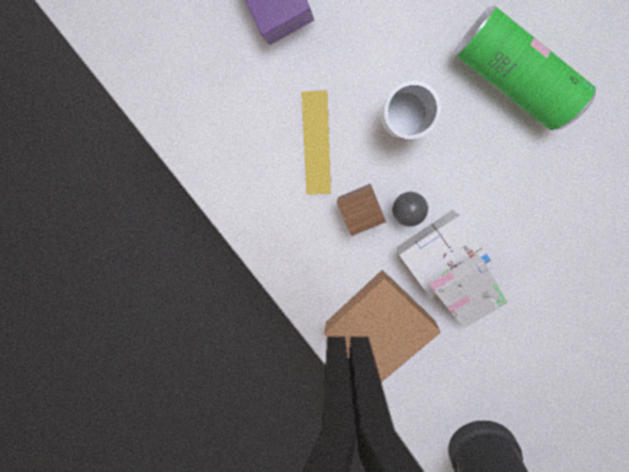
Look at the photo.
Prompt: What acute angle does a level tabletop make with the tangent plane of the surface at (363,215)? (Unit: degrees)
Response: 0°.

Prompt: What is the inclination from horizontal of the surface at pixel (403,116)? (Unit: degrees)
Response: 0°.

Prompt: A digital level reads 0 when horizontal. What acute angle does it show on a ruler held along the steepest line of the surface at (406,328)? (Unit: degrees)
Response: 0°.

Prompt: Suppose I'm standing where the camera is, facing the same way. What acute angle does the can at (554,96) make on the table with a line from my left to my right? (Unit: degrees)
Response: 36°.

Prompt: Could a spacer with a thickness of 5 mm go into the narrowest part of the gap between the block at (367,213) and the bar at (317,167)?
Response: Yep.

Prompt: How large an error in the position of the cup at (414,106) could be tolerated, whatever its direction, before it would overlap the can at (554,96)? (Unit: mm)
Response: 46 mm.

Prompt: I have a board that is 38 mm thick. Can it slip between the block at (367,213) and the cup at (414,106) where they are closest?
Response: Yep.

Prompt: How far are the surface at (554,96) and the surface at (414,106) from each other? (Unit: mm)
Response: 132 mm.

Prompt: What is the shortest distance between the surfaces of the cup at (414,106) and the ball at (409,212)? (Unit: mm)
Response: 58 mm.

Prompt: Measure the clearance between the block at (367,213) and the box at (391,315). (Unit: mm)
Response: 61 mm.

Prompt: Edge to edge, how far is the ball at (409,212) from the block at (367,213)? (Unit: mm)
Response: 10 mm.

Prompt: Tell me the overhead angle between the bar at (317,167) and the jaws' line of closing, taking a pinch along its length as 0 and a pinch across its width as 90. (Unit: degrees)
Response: 87°.

